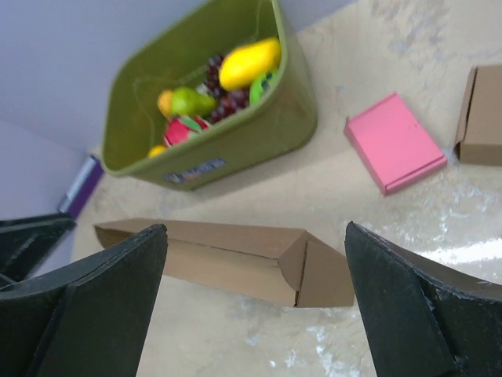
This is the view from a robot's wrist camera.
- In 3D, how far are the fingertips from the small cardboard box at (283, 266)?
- Right now, the small cardboard box at (283, 266) is 10.9 cm from the gripper tips.
